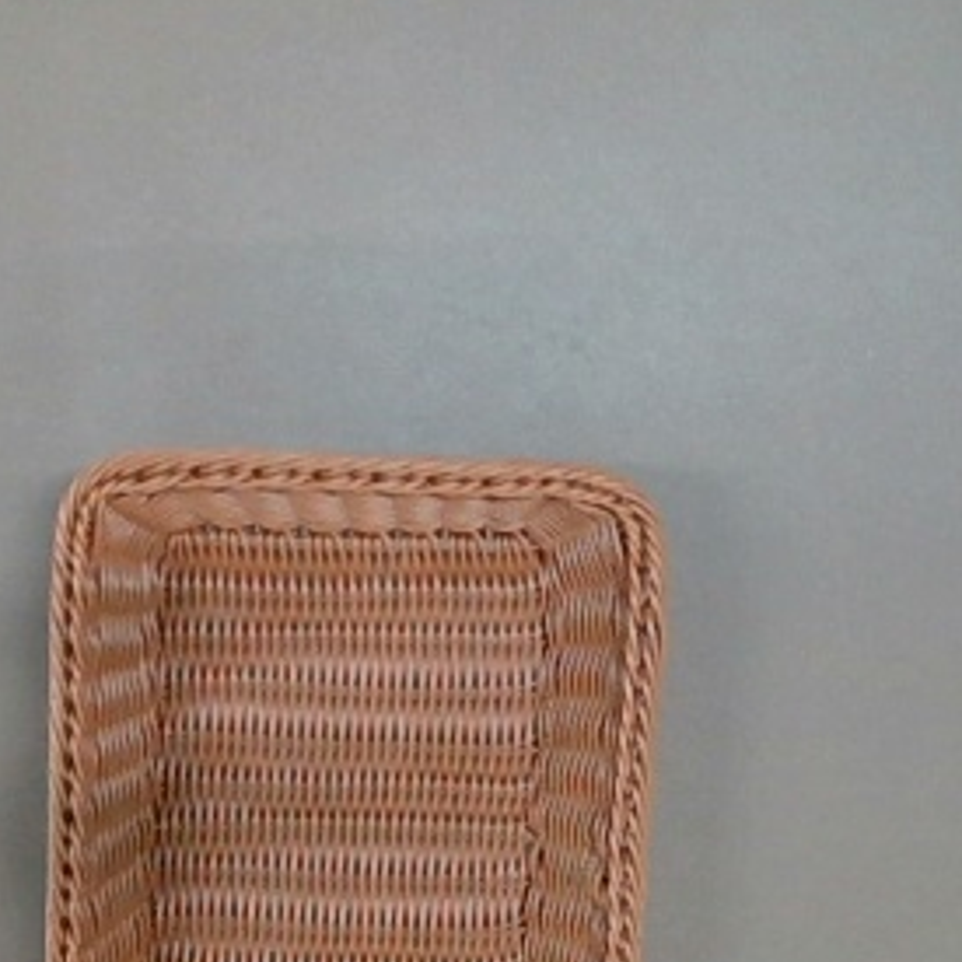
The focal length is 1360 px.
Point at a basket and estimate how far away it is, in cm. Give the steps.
Position in the image: (358, 687)
Edges: (53, 854), (640, 864)
Span in the image = sqrt((640 - 53)^2 + (864 - 854)^2) = 587 px
Real span: about 23.9 cm
Depth = focal length * real span / span in the image = 1360 * 23.9 / 587 = 55.4 cm
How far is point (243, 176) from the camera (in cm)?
58.2
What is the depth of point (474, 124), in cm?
58.1
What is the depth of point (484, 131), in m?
0.582
